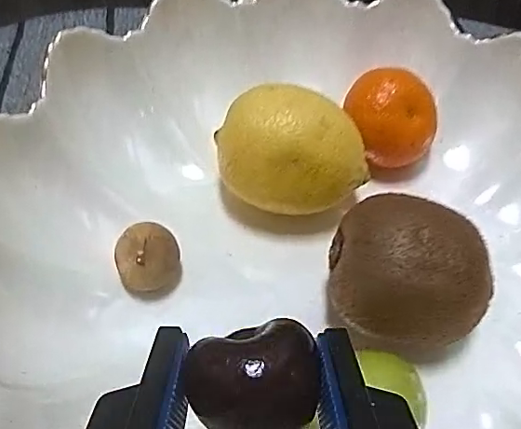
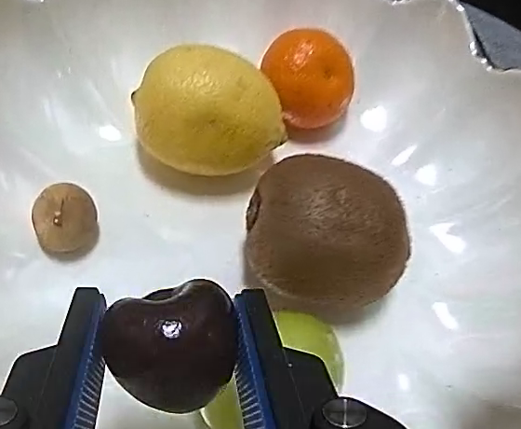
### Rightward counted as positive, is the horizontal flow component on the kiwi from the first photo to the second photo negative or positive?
Negative

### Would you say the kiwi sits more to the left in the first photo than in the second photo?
No

